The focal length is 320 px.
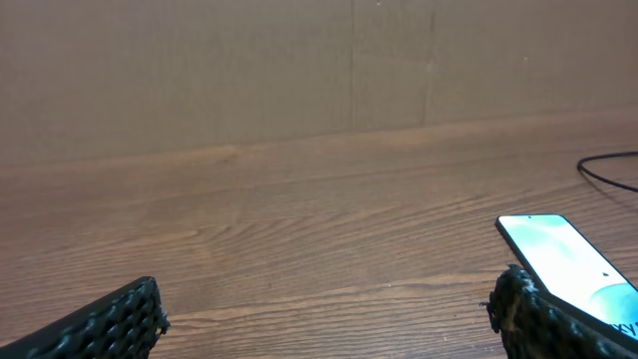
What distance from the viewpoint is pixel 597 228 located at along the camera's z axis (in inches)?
14.07

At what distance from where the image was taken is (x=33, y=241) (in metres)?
0.387

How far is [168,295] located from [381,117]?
476 mm

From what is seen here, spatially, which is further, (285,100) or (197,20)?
(285,100)

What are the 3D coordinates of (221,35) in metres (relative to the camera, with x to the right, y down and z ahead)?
(-0.161, -0.238, 0.529)

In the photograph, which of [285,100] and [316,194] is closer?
[316,194]

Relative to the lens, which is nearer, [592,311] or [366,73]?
[592,311]

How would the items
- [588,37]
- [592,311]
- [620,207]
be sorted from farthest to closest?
[588,37]
[620,207]
[592,311]

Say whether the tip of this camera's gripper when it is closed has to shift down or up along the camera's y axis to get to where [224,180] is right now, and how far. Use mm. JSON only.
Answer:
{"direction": "up", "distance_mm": 33}

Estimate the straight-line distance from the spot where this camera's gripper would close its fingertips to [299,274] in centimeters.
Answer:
23.5

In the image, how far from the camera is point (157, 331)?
9.5 cm

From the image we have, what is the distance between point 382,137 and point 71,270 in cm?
49.5

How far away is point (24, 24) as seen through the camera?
0.488 m

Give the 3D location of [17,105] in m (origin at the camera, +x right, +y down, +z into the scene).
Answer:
(-0.505, -0.126, 0.535)

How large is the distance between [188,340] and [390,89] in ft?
1.690

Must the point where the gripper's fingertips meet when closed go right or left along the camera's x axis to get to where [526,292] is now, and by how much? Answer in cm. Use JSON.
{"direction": "right", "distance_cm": 5.1}

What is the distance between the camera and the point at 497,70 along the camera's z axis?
24.34 inches

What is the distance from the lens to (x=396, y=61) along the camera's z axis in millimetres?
585

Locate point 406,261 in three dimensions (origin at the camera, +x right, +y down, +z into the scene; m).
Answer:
(0.088, 0.083, 0.329)

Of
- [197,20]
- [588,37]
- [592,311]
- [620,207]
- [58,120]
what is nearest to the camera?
[592,311]

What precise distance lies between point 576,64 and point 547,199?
403mm

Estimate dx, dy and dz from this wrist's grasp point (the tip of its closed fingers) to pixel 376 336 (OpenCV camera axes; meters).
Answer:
(0.046, 0.092, 0.166)

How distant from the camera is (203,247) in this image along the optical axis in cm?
36.3

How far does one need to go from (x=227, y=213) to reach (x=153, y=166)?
22.0 centimetres

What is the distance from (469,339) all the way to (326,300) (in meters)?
0.120

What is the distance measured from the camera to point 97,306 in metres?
0.075

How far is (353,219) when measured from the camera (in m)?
0.394
